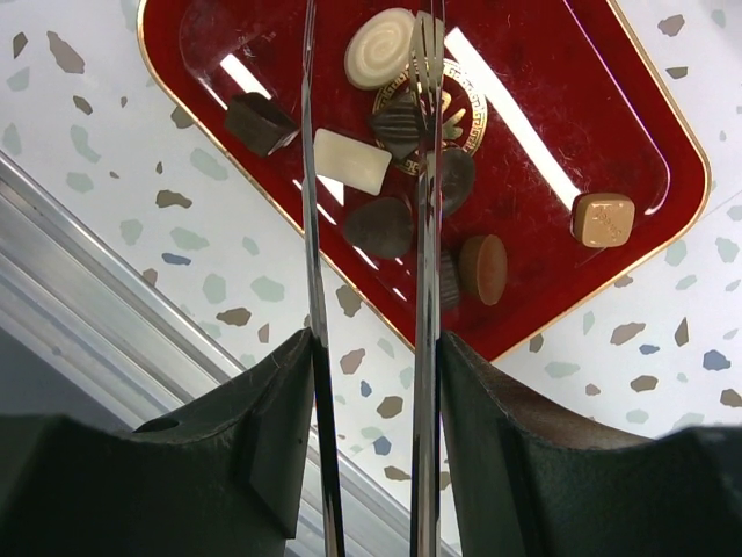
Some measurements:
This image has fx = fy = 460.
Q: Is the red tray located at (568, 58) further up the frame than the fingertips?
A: Yes
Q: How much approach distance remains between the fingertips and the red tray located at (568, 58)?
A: 13.2cm
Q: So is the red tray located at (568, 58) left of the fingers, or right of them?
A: Right
